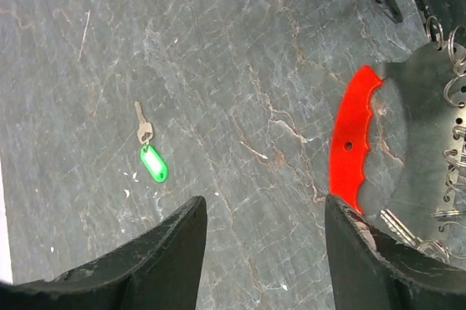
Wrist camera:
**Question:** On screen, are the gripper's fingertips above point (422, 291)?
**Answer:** Yes.

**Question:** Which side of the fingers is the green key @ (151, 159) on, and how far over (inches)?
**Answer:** 4.9 in left.

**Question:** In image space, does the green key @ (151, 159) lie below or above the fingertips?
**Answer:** Above.

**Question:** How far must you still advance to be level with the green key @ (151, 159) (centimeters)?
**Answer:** 17.0 cm.

